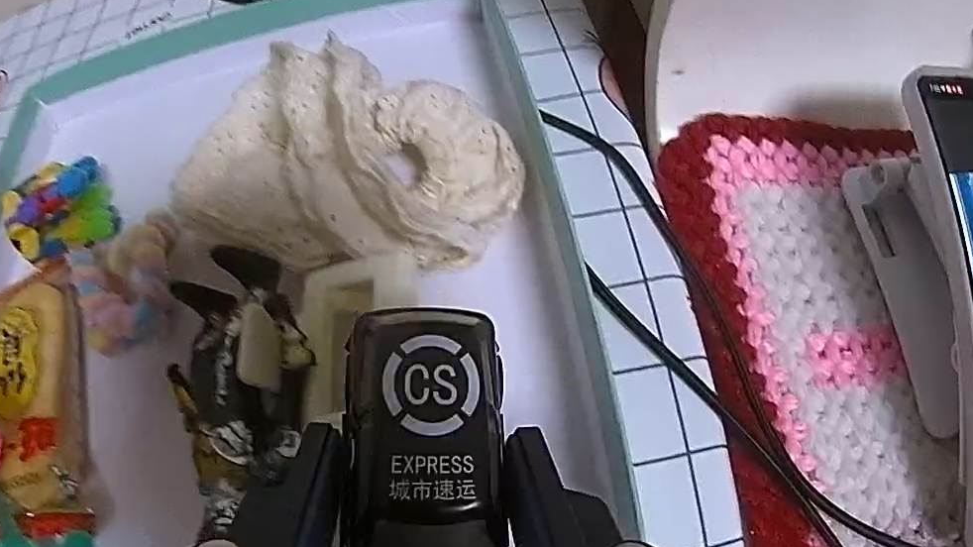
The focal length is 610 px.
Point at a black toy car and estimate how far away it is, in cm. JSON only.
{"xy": [426, 466], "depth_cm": 10.1}
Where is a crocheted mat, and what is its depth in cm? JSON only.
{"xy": [803, 277], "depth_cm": 19.3}
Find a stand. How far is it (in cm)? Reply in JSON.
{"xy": [908, 296], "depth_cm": 17.7}
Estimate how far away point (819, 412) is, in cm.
16.9
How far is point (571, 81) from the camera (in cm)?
24.4
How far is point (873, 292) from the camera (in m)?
0.186
